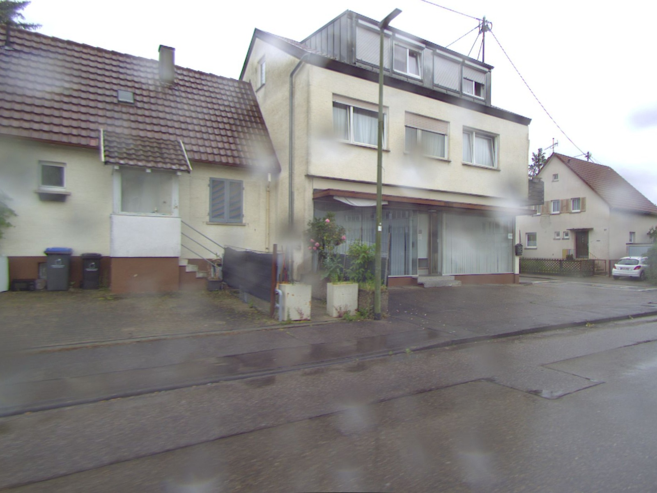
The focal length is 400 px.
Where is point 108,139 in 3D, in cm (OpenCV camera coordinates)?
(-577, -269, 1096)

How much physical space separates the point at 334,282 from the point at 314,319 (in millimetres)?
946

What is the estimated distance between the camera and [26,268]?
10.6m

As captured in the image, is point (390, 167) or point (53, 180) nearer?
point (53, 180)

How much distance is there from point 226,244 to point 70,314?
18.4 ft

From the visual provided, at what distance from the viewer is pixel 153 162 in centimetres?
1065

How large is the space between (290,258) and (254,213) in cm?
215

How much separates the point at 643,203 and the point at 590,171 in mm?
5341

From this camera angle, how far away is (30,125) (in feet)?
34.4

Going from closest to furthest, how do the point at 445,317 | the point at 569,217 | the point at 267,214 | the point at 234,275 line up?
1. the point at 445,317
2. the point at 234,275
3. the point at 267,214
4. the point at 569,217

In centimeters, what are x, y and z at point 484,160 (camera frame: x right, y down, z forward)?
(631, -334, 1610)

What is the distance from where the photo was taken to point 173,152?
11376mm

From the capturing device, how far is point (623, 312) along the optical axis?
1011 cm

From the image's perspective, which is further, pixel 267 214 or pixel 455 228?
pixel 455 228

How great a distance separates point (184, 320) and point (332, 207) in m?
6.38

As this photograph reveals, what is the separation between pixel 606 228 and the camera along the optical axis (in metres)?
30.4

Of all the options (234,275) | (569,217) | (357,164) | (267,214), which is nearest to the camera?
(234,275)

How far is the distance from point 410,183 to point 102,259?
965cm

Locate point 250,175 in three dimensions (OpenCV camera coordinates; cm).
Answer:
(-257, -225, 1355)

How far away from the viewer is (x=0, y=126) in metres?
10.2

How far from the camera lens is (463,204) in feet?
46.5

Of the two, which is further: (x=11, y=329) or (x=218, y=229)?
(x=218, y=229)

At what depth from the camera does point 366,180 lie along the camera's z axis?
42.8ft
